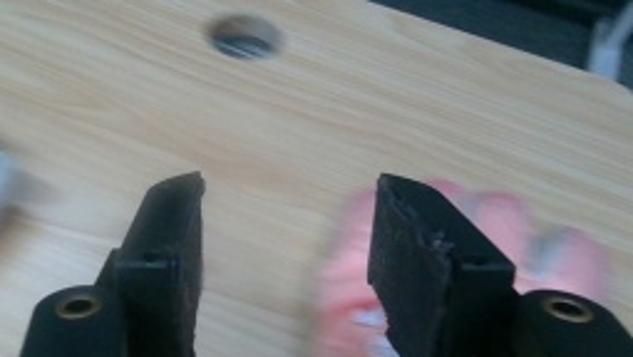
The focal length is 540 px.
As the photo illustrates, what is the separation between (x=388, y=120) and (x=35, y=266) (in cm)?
20.8

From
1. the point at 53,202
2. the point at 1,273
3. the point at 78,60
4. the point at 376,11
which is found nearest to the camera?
the point at 1,273

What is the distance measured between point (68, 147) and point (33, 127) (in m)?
0.025

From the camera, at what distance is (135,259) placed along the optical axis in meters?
0.069

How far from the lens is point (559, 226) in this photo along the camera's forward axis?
29.7 cm

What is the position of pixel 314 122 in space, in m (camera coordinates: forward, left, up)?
(0.314, 0.003, 0.032)

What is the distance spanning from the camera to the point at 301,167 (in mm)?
290

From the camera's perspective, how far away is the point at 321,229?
0.266m

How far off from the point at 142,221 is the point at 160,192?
12mm

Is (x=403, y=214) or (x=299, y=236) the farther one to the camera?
(x=299, y=236)

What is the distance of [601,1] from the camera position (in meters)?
1.734

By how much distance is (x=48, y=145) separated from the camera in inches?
10.51

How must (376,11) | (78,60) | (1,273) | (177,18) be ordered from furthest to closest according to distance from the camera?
(376,11), (177,18), (78,60), (1,273)

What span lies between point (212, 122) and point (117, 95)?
0.058m

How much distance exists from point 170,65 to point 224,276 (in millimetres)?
150

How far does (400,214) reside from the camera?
0.092 meters

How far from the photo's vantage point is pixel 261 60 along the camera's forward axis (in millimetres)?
342

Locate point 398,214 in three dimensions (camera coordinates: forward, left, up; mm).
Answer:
(92, -13, -6)

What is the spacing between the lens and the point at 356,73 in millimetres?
349

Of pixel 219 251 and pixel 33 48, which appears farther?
pixel 33 48

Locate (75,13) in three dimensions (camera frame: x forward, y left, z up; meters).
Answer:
(0.341, 0.159, 0.110)

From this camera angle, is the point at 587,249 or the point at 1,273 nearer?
the point at 1,273

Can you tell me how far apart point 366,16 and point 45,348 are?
36.8 cm
